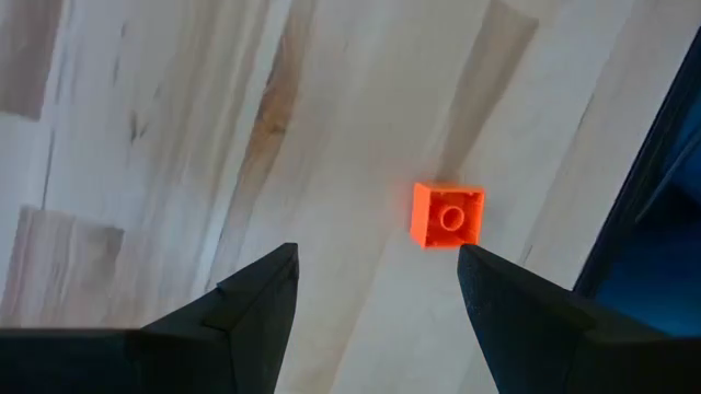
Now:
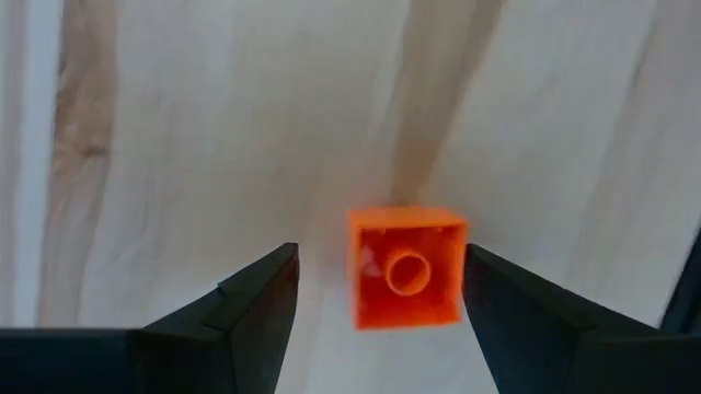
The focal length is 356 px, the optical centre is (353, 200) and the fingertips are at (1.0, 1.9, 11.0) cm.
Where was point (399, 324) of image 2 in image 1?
[447, 245]
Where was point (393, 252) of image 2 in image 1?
[444, 205]
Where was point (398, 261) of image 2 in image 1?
[447, 210]
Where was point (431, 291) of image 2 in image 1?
[463, 229]
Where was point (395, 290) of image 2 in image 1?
[445, 227]
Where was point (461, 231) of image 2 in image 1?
[481, 196]
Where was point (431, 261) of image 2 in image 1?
[464, 211]
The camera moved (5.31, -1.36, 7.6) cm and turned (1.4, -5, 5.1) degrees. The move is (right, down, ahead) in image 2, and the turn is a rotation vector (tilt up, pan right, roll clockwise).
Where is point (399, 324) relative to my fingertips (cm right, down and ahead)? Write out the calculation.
In image 1: (447, 245)
Lens distortion: small
Corrected for the turn = (447, 245) rotated by (-1.4, 5, -5.1) degrees = (486, 245)
Disparity in x = 486 - 399 = 87 px
Pixels from centre = 486 - 353 = 133 px
Depth = (focal length * move right - pixels from centre * move ahead) / disparity = (356 * 5.31 - 133 * 7.6) / 87 = (1890.36 - 1010.8) / 87 = 879.56 / 87 = 10.1 cm
Right of the camera = (x - centre x) * depth / focal length = (399 - 353) * 10.1 / 356 = 1.3 cm
Down from the camera = (y - centre y) * depth / focal length = (324 - 200) * 10.1 / 356 = 3.5 cm
Offset = (right, down, depth) - fingertips = (1.3, 3.5, 10.1) - (1.0, 1.9, 11.0) = (0.3, 1.6, -0.9) cm
Between the fingers? maybe
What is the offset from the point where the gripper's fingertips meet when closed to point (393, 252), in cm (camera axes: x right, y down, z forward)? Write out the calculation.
In image 1: (444, 205)
Lens distortion: small
Corrected for the turn = (444, 205) rotated by (-1.4, 5, -5.1) degrees = (478, 204)
Disparity in x = 478 - 393 = 85 px
Pixels from centre = 478 - 353 = 125 px
Depth = (focal length * move right - pixels from centre * move ahead) / disparity = (356 * 5.31 - 125 * 7.6) / 85 = (1890.36 - 950) / 85 = 940.36 / 85 = 11.1 cm
Right of the camera = (x - centre x) * depth / focal length = (393 - 353) * 11.1 / 356 = 1.2 cm
Down from the camera = (y - centre y) * depth / focal length = (252 - 200) * 11.1 / 356 = 1.6 cm
Offset = (right, down, depth) - fingertips = (1.2, 1.6, 11.1) - (1.0, 1.9, 11.0) = (0.2, -0.3, 0.1) cm
Between the fingers? yes
